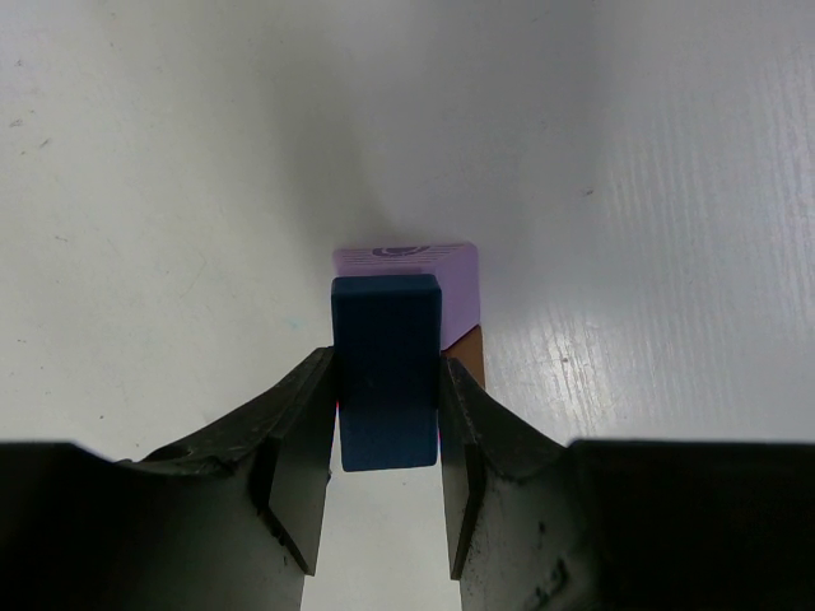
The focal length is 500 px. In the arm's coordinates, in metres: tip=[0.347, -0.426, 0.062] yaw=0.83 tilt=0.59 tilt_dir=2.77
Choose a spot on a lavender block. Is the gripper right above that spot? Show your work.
Lavender block: pixel (451, 261)
Going straight down, the gripper lands at: (387, 365)
Offset right in the picture ≈ 0.015 m
Offset up in the picture ≈ 0.028 m
Picture right, in the arm's axes = (cos(yaw), sin(yaw)) = (cos(0.83), sin(0.83)) = (0.675, 0.738)
Picture up, in the arm's axes = (-sin(yaw), cos(yaw)) = (-0.738, 0.675)
Move = offset right · picture right + offset up · picture up = 0.015 · (0.675, 0.738) + 0.028 · (-0.738, 0.675) = (-0.011, 0.030) m
New position = tip + move = (0.347, -0.426) + (-0.011, 0.030) = (0.336, -0.396) m
Length of the move = √((-0.011)² + 0.030²) = 0.032 m
Lined up (within 0.02 m)? 0.032 ≥ 0.02, so no
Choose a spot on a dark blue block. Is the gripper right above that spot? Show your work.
Dark blue block: pixel (386, 315)
Going straight down, the gripper lands at: (387, 365)
Offset right in the picture ≈ 0.003 m
Offset up in the picture ≈ 0.019 m
Picture right, in the arm's axes = (cos(yaw), sin(yaw)) = (cos(0.83), sin(0.83)) = (0.675, 0.738)
Picture up, in the arm's axes = (-sin(yaw), cos(yaw)) = (-0.738, 0.675)
Move = offset right · picture right + offset up · picture up = 0.003 · (0.675, 0.738) + 0.019 · (-0.738, 0.675) = (-0.012, 0.015) m
New position = tip + move = (0.347, -0.426) + (-0.012, 0.015) = (0.335, -0.411) m
Length of the move = √((-0.012)² + 0.015²) = 0.019 m
Lined up (within 0.02 m)? 0.019 < 0.02, so yes
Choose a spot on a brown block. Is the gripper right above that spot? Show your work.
Brown block: pixel (467, 349)
Going straight down, the gripper lands at: (387, 365)
Offset right in the picture ≈ 0.020 m
Offset up in the picture ≈ -0.004 m
Picture right, in the arm's axes = (cos(yaw), sin(yaw)) = (cos(0.83), sin(0.83)) = (0.675, 0.738)
Picture up, in the arm's axes = (-sin(yaw), cos(yaw)) = (-0.738, 0.675)
Move = offset right · picture right + offset up · picture up = 0.020 · (0.675, 0.738) + (-0.004) · (-0.738, 0.675) = (0.016, 0.012) m
New position = tip + move = (0.347, -0.426) + (0.016, 0.012) = (0.363, -0.414) m
Length of the move = √(0.016² + 0.012²) = 0.02000 m
Lined up (within 0.02 m)? 0.02000 ≥ 0.02, so no
